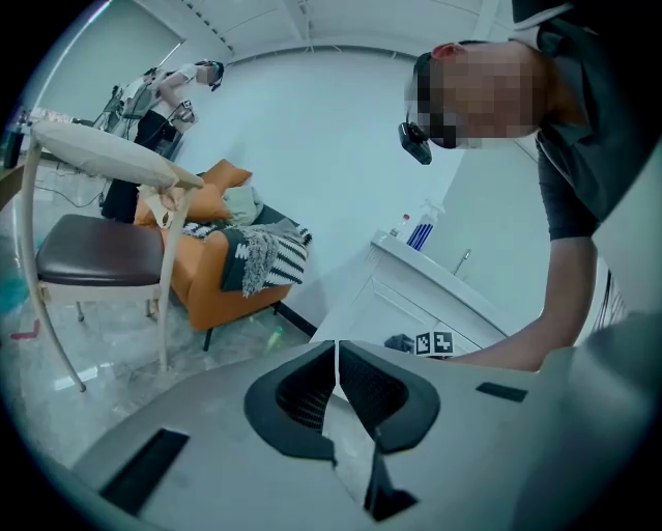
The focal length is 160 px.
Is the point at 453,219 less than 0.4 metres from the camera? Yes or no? no
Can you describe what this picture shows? A wide-angle view past a gripper with black fingers shows a person with a blurred face leaning in on the right, a white counter, a chair, an orange armchair with blankets and cushions, and another person in the background.
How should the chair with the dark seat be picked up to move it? Grip it firmly by its pale frame and lift it upright, keeping its legs clear of the nearby furniture.
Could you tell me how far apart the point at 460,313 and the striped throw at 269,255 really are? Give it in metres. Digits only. 0.722
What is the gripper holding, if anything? Nothing that can be clearly seen
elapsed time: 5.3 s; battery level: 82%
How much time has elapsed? 5.3 s
